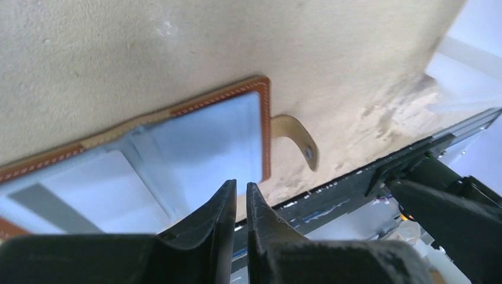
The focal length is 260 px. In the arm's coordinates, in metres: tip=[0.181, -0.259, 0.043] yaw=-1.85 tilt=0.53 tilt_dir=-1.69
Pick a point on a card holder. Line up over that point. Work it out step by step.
Card holder: pixel (124, 181)
Where the gripper would land: (222, 157)
Gap right in the image ≈ -0.057 m
Gap up in the image ≈ 0.008 m (measured parallel to the ground, though from here the point appears below the landing spot)
Image right, in the arm's axes = (cos(yaw), sin(yaw)) = (cos(-1.85), sin(-1.85)) = (-0.276, -0.961)
Image up, in the arm's axes = (-sin(yaw), cos(yaw)) = (0.961, -0.276)
Move = gap right * image right + gap up * image up = -0.057 * (-0.276, -0.961) + 0.008 * (0.961, -0.276) = (0.023, 0.053) m
Target = tip + move = (0.181, -0.259) + (0.023, 0.053) = (0.204, -0.206) m
Distance to move = sqrt(0.023^2 + 0.053^2) = 0.058 m
Already lined up (within 0.02 m)? 0.058 >= 0.02, so no
